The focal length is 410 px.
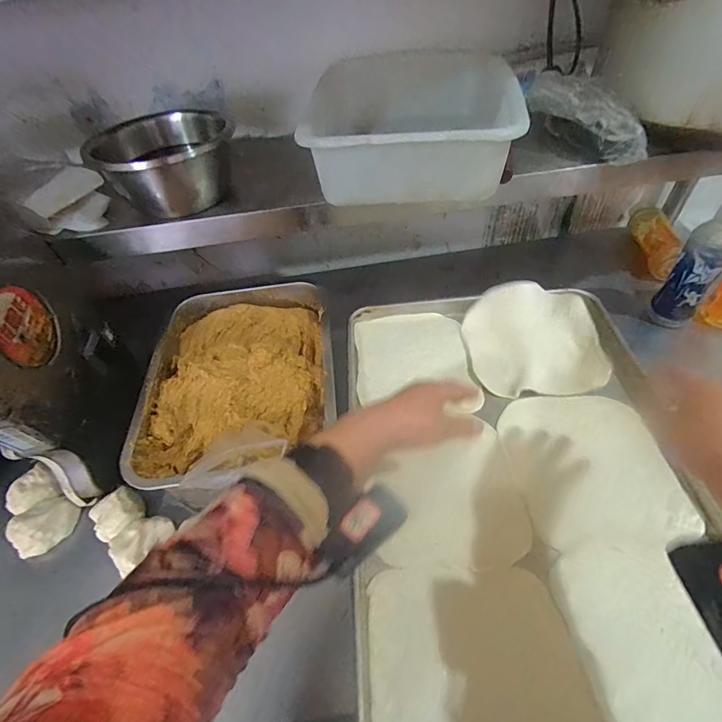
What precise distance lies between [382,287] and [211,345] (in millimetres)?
508

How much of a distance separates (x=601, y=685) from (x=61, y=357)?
0.679 meters

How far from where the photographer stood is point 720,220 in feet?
2.018

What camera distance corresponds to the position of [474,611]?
0.410 metres

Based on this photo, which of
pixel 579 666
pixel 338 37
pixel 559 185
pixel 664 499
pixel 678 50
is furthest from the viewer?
pixel 559 185

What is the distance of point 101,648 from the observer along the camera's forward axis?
213mm

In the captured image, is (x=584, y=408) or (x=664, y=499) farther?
(x=584, y=408)

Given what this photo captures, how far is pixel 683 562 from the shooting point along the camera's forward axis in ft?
0.814

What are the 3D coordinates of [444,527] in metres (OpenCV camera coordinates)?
(0.095, 0.190, 0.463)

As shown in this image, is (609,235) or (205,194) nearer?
(205,194)

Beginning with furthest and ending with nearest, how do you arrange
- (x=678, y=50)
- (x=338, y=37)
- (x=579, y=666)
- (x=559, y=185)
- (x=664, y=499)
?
(x=559, y=185) → (x=338, y=37) → (x=678, y=50) → (x=664, y=499) → (x=579, y=666)

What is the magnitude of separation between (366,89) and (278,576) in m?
0.724

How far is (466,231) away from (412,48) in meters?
0.384

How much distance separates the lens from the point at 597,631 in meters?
0.392

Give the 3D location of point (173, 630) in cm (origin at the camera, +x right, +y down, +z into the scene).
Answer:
(-10.5, 15.2, 22.9)

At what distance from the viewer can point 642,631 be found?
0.386 meters

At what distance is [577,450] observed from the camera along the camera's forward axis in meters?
0.508

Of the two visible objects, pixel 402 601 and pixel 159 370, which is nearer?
pixel 402 601

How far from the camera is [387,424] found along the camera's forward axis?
1.180 ft

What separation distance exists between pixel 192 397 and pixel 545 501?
0.479 m

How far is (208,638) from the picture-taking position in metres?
0.243

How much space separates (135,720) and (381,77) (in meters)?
0.816

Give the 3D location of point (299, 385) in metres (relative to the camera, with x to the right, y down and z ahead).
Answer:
(-0.089, 0.035, 0.591)
